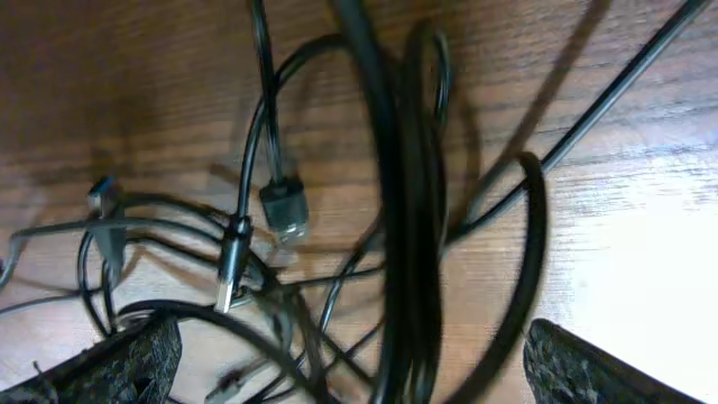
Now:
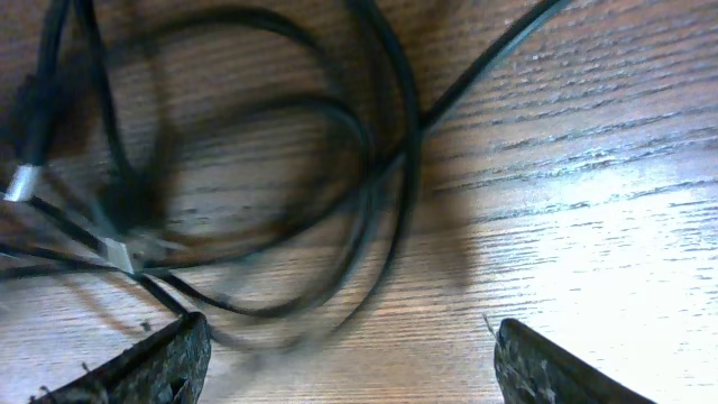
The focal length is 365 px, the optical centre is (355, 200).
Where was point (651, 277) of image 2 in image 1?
out of view
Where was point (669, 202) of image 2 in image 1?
out of view
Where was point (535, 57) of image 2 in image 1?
out of view
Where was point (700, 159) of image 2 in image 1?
out of view
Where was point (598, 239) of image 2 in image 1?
[700, 185]
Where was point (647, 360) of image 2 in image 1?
out of view
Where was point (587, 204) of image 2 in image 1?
[693, 148]
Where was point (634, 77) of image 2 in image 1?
out of view
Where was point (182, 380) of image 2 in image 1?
on the gripper
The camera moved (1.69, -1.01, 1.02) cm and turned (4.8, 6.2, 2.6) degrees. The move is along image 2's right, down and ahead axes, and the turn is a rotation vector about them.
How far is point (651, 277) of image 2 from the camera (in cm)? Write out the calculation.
In image 1: out of view, so can't triangulate
Estimated depth: about 10.0 cm
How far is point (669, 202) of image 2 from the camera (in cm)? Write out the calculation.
In image 1: out of view, so can't triangulate
Estimated depth: about 9.1 cm
